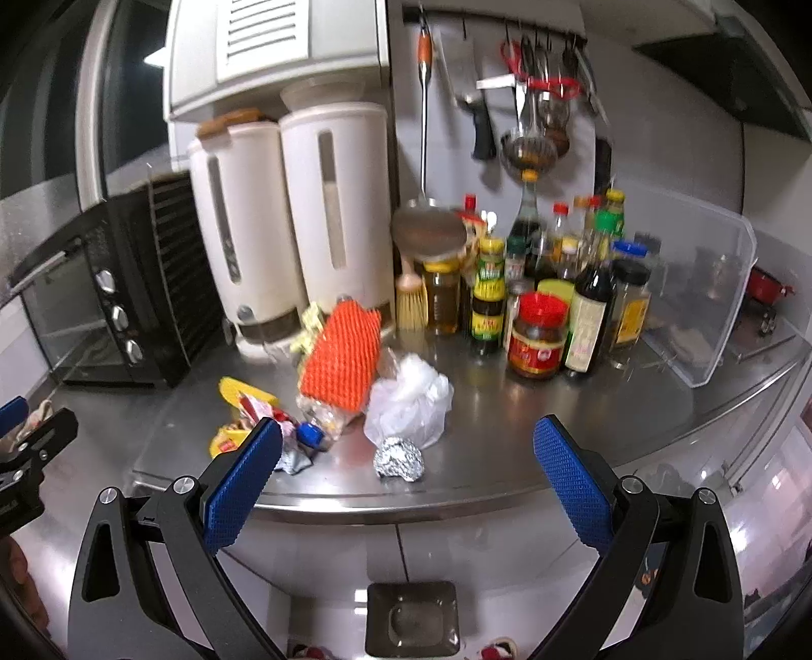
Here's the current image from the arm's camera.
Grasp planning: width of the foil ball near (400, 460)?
5.2cm
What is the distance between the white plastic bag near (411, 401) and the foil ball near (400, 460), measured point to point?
6.3cm
